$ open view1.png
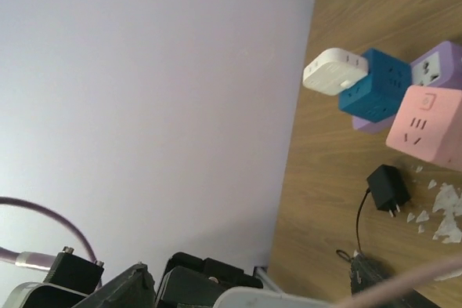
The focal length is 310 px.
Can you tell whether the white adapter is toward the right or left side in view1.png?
Right
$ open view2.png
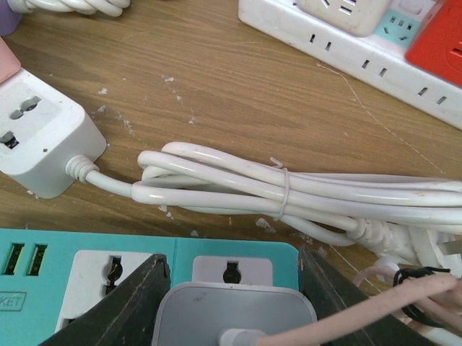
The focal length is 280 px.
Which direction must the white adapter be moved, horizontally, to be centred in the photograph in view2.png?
Right
